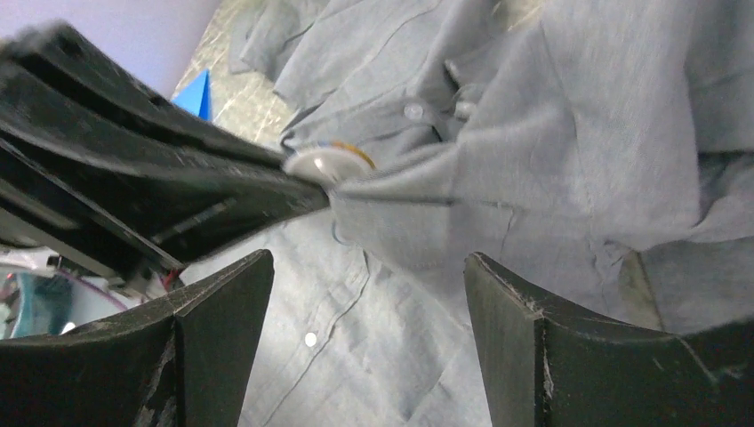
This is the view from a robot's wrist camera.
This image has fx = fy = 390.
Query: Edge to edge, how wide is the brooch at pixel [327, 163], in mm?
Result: 18 millimeters.
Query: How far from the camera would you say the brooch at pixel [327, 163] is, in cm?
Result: 16.7 centimeters.
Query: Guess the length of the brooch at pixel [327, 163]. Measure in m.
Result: 0.033 meters.
